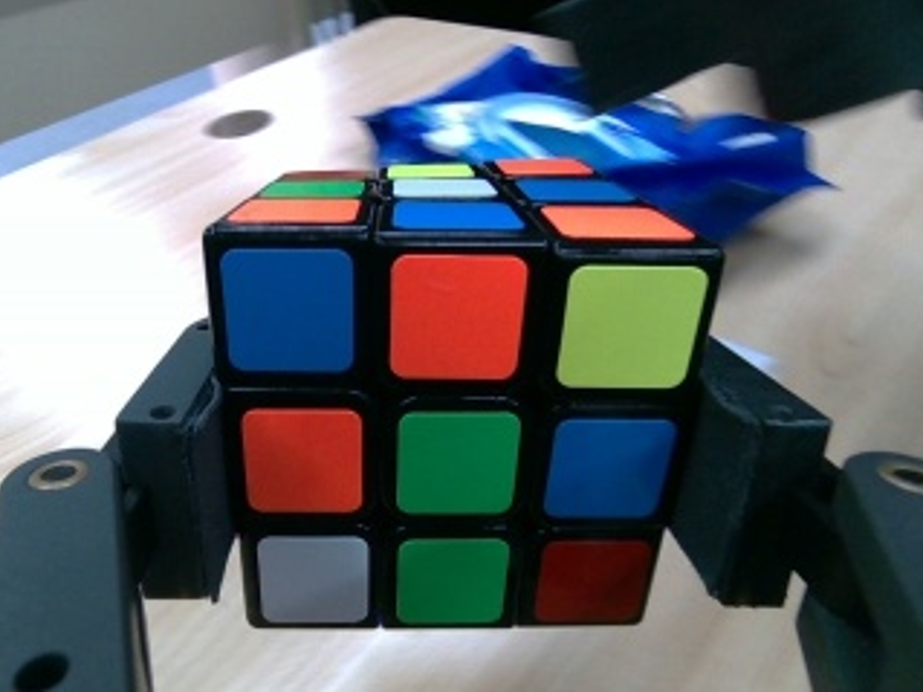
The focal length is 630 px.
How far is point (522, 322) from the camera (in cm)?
7.3
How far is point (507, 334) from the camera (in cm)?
7.3
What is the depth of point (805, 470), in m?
0.068
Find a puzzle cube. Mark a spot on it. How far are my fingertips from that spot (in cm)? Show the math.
Where the fingertips would meet: at (428, 355), depth ≈ 11.2 cm
Puzzle cube: at (455, 418), depth ≈ 7.7 cm
Forward = object depth − fingertip depth = 7.7 − 11.2 = -3.5 cm
Right of the fingertips ≈ 0.0 cm
Down from the fingertips ≈ 0.7 cm
Distance = √(forward² + right² + down²) = √((-3.5)² + 0.0² + 0.7²) = 3.6 cm
